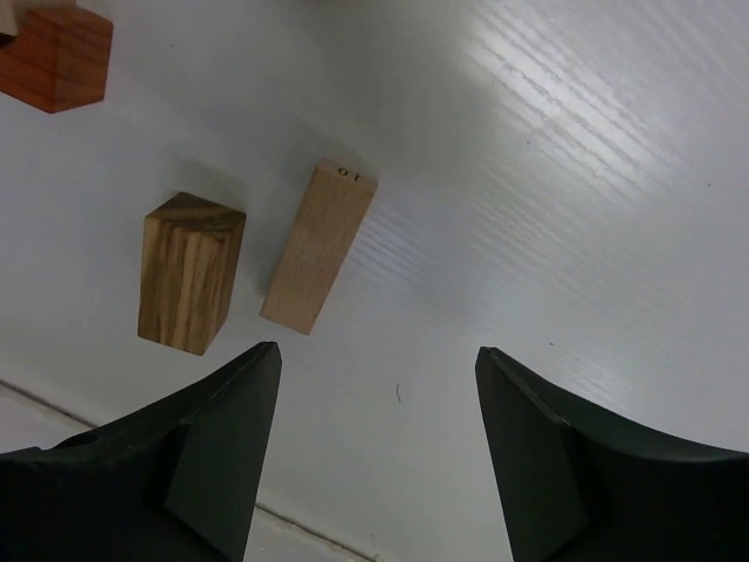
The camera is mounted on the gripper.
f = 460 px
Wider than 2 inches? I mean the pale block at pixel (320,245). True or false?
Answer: False.
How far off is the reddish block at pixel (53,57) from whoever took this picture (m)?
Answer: 0.145 meters.
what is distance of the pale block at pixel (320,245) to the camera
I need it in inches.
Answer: 7.4 inches.
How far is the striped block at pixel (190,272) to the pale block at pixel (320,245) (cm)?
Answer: 5.2 centimeters.
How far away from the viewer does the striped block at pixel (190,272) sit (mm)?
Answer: 181 millimeters.
